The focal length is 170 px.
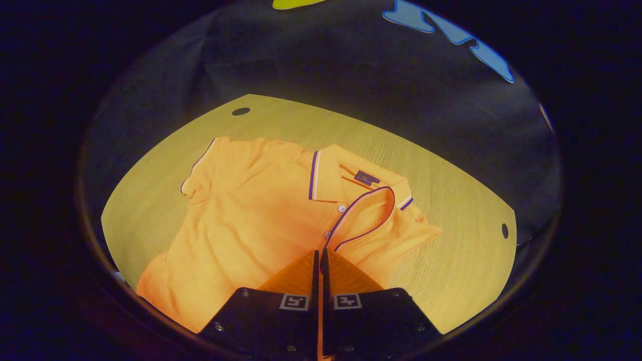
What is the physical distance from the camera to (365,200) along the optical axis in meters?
0.19

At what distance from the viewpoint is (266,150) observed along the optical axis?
0.851 ft

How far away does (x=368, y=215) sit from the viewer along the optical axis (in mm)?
193

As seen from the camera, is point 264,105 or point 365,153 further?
point 264,105

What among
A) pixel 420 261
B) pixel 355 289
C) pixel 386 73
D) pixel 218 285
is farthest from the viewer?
pixel 386 73

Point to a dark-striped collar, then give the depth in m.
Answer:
(326,175), 0.232 m

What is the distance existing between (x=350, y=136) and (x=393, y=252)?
0.924 feet

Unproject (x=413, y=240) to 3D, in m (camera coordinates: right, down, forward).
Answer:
(0.116, 0.080, 0.168)

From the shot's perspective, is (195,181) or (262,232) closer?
(262,232)

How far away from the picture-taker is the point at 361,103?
36.2 centimetres

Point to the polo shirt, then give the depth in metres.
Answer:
[250,225], 0.173 metres

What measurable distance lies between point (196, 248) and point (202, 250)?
11 mm

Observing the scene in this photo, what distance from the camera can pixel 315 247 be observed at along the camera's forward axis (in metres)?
0.17

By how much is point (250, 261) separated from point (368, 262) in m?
0.13

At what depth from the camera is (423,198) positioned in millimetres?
243

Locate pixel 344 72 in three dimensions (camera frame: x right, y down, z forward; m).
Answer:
(0.057, -0.318, 0.309)

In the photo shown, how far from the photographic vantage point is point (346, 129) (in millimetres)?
362

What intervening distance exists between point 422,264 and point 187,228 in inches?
12.79

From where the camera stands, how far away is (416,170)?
0.29 meters

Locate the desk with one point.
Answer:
(451, 250)
